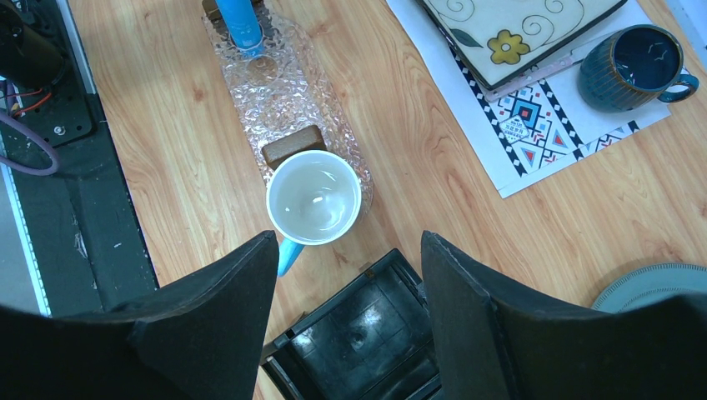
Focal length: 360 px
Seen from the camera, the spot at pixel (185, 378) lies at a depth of 68 millimeters.
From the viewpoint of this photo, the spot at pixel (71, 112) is 425 millimeters away.
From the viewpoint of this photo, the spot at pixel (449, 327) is 105 millimeters away.
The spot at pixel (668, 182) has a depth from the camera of 416 millimeters.
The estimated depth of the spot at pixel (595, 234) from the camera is 408 millimeters.
